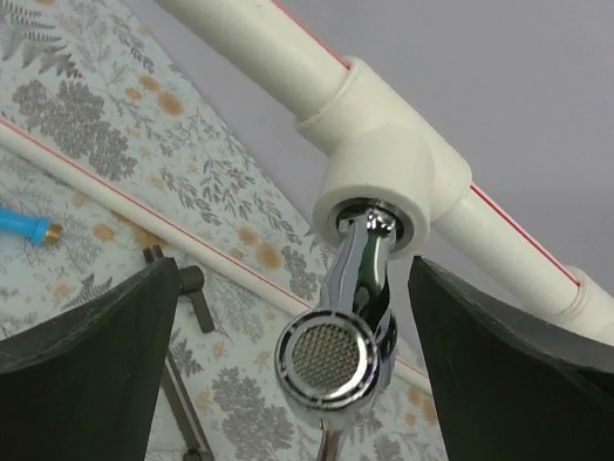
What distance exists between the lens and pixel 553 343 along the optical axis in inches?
3.04

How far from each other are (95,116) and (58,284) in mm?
225

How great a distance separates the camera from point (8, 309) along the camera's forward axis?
40.5cm

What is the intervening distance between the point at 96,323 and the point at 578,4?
548mm

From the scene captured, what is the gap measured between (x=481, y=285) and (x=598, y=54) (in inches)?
12.98

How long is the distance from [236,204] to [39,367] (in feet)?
1.92

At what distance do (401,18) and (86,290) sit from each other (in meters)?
0.46

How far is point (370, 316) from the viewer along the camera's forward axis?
12.3 cm

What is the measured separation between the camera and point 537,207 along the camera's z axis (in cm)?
58.0

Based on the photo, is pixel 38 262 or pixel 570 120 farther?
pixel 570 120

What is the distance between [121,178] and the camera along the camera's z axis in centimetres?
54.1

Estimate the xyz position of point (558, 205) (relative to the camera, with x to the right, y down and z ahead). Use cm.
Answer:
(31.1, -3.1, 56.8)

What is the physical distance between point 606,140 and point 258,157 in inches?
18.13

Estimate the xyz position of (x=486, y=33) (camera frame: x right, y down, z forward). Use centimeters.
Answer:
(20.1, -22.0, 50.7)

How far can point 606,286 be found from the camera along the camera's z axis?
594 millimetres

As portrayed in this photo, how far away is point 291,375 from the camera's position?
0.302 feet

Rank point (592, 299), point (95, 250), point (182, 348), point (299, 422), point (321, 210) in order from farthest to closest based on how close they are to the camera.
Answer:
1. point (299, 422)
2. point (95, 250)
3. point (592, 299)
4. point (321, 210)
5. point (182, 348)

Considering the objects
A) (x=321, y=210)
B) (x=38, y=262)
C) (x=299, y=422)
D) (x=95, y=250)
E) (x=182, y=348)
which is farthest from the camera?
(x=299, y=422)

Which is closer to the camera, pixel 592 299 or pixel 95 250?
pixel 592 299

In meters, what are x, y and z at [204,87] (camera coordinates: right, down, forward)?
(-0.158, -0.220, 0.696)

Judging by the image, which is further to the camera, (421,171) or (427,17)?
(427,17)

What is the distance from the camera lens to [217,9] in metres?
0.14

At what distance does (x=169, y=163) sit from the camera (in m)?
0.60
